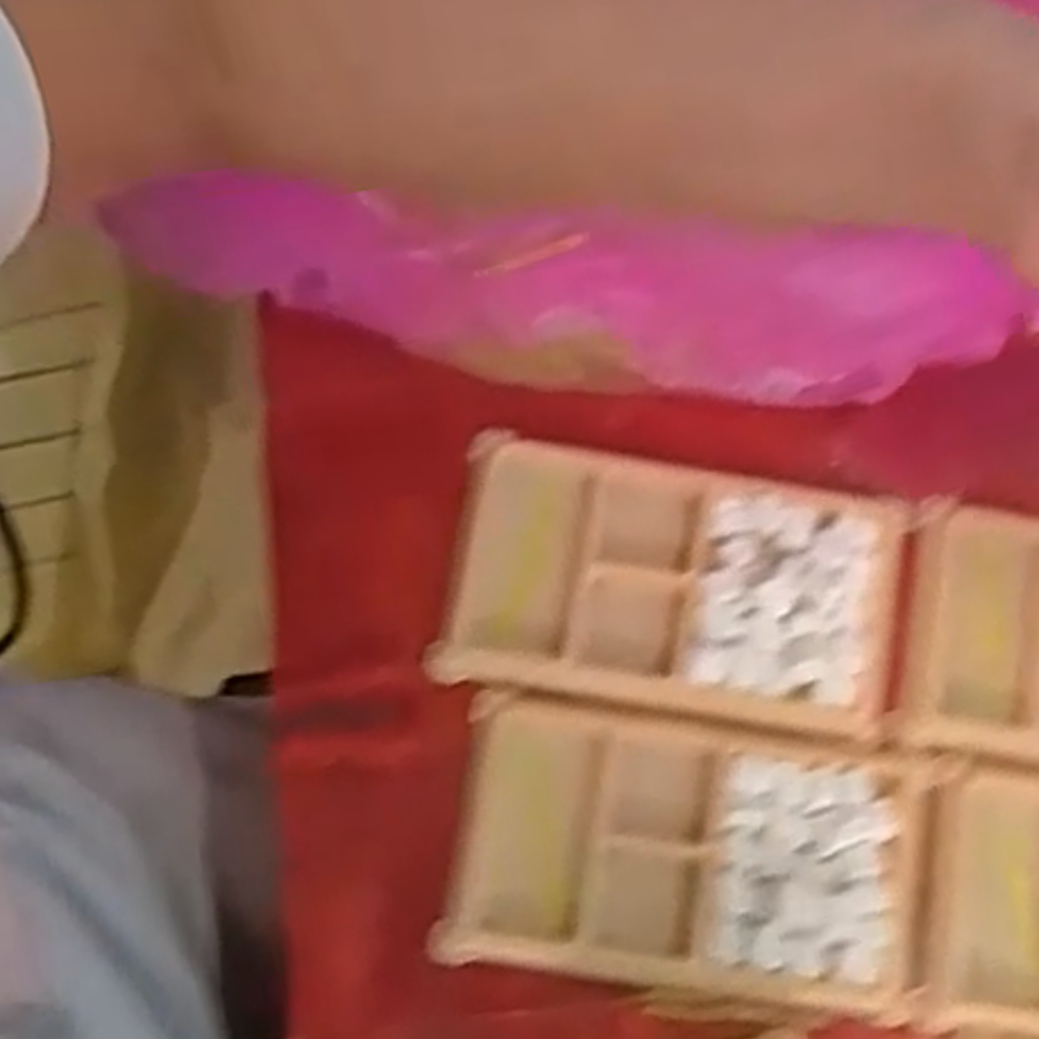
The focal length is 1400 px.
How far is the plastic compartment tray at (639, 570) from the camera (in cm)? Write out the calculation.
Opposite edges: (456, 558), (897, 618)
Real size ~ 13.8 cm
Size in the image = sqrt((897 - 456)**2 + (618 - 558)**2) = 445 px
Depth = focal length * real size / size in the image = 1400 * 13.8 / 445 = 43.4 cm
